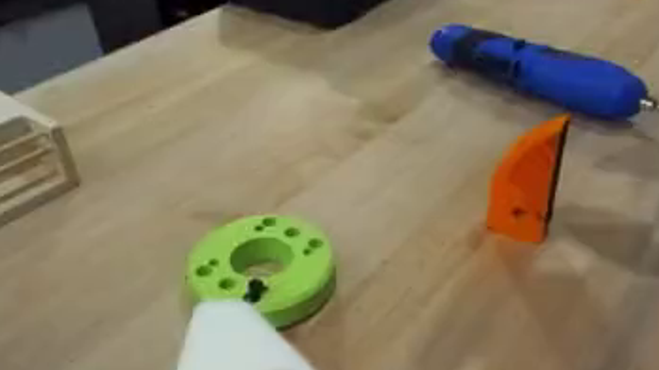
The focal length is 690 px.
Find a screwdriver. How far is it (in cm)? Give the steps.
Pixel: (540, 68)
Edge pixels: (429, 46), (658, 104)
Size in the image = sqrt((658 - 429)^2 + (104 - 46)^2) = 236 px
True size ≈ 21.4 cm
Distance from the camera = focal length * true size / size in the image = 690 * 21.4 / 236 = 62.6 cm
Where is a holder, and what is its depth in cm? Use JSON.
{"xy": [216, 272], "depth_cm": 40.4}
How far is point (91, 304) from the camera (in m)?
0.412
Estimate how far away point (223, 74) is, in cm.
65.5
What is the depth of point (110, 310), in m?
0.409
